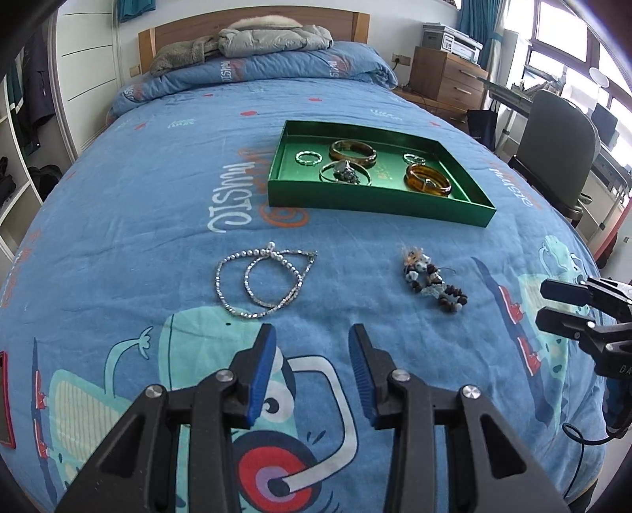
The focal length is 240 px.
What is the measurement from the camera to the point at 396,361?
0.570 feet

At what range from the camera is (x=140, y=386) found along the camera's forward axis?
0.466ft

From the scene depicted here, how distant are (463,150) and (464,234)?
0.390m

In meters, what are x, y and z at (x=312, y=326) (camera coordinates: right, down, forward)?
(0.000, 0.048, 0.189)

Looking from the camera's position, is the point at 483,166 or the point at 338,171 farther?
the point at 483,166

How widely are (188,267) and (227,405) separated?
17.3cm

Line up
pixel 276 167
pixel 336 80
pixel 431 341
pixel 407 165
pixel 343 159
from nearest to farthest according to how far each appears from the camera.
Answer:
pixel 431 341 → pixel 276 167 → pixel 343 159 → pixel 407 165 → pixel 336 80

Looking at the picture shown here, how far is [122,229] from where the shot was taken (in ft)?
0.778

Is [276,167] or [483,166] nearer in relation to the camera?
[276,167]

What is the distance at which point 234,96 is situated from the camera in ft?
2.144

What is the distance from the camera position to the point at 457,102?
1.288 meters

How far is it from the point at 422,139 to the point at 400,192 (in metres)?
0.244

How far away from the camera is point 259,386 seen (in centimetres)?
8.0

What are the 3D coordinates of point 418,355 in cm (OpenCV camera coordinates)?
(8.7, 7.4, 17.6)

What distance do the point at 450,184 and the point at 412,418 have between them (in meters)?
0.352

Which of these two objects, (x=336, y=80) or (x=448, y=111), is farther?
(x=448, y=111)

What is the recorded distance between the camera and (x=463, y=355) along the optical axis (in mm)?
173

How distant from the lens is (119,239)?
0.227 m

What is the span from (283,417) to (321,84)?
114.1cm

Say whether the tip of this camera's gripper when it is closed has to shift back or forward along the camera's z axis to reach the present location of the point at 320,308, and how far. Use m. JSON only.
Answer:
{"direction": "forward", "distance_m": 0.067}

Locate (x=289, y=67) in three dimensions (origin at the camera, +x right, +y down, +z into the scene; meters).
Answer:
(-0.114, -0.981, 0.897)

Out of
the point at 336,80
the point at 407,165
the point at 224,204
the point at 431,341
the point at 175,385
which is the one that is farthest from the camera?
the point at 336,80

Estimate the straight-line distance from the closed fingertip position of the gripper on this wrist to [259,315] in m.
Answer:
0.073

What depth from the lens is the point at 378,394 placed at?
7.2 cm

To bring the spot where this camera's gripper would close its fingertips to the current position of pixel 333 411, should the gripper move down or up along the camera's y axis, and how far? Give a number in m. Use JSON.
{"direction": "down", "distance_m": 0.070}

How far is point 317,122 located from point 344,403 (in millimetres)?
418

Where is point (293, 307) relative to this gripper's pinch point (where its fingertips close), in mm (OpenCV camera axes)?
(-16, -1, 67)
